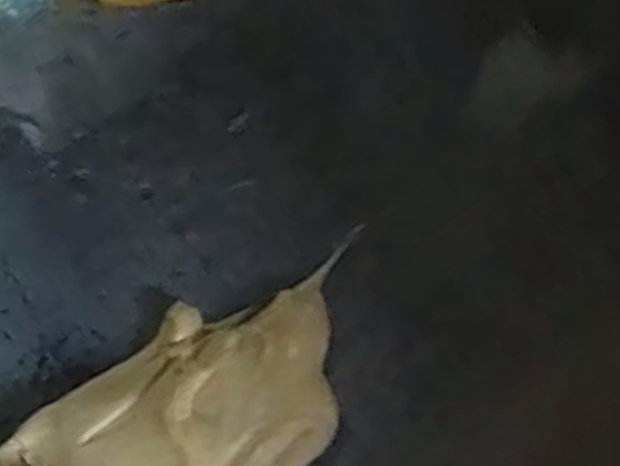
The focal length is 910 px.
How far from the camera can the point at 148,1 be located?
53.3 cm

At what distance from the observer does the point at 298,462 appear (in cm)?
46.7

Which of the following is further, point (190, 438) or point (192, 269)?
point (192, 269)

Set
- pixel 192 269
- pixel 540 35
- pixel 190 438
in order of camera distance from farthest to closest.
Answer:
pixel 540 35 → pixel 192 269 → pixel 190 438

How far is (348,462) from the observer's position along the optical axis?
0.48m

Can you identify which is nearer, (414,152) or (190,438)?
(190,438)

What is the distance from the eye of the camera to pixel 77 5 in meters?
0.53

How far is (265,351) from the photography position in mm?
470

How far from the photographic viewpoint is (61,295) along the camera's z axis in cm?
47.5

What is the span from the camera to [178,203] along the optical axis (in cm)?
50.2

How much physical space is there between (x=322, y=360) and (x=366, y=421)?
0.04 meters

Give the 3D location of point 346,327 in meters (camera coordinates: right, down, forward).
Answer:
(0.019, 0.052, 0.499)

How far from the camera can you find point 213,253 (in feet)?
1.64

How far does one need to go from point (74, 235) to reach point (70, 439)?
0.368 feet

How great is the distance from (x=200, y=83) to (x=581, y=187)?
0.23m

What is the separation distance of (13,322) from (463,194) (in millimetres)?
263

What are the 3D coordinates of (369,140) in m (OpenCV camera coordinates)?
(0.032, -0.052, 0.537)

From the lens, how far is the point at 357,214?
0.52 metres

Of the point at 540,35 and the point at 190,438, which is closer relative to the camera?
the point at 190,438

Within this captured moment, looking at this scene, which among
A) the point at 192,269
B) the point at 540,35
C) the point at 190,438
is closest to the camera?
the point at 190,438

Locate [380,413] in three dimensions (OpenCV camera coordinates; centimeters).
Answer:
(3.6, 9.6, 49.2)

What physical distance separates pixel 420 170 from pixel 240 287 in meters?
0.13

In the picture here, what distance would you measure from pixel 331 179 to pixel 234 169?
0.183ft
